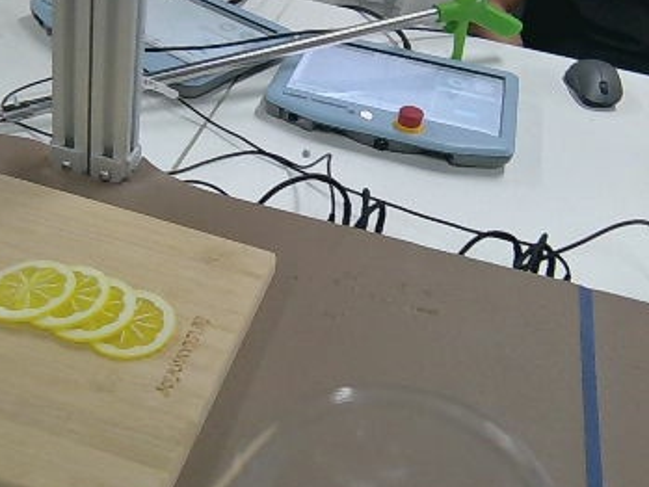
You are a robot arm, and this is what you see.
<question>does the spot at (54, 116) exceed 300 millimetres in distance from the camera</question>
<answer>Yes</answer>
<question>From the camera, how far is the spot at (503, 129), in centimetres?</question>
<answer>Approx. 101.2 centimetres</answer>
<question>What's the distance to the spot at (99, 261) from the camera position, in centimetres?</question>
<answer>Approx. 58.6 centimetres</answer>
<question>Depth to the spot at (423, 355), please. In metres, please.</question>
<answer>Approx. 0.593 metres</answer>
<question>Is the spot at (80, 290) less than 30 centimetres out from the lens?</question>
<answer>No</answer>
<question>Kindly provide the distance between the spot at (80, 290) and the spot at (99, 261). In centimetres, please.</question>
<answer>Approx. 4.4 centimetres</answer>
